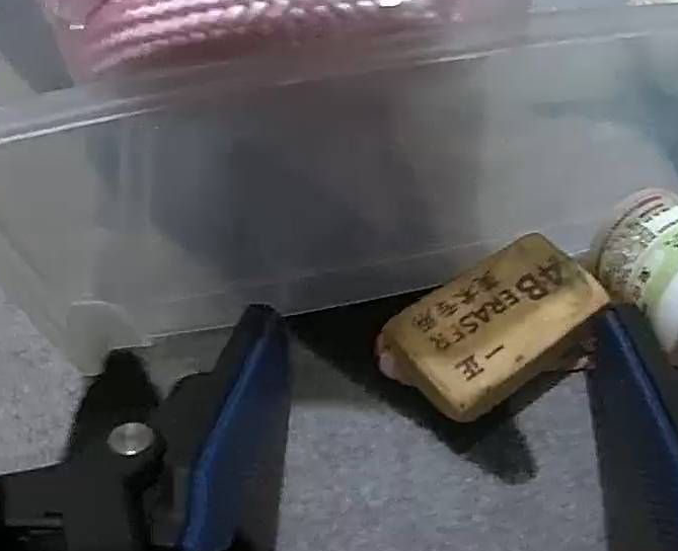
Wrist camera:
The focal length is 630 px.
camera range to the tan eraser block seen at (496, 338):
0.110 m
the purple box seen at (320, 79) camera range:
not in the image
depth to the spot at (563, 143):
0.102 m
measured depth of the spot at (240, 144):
0.088 m
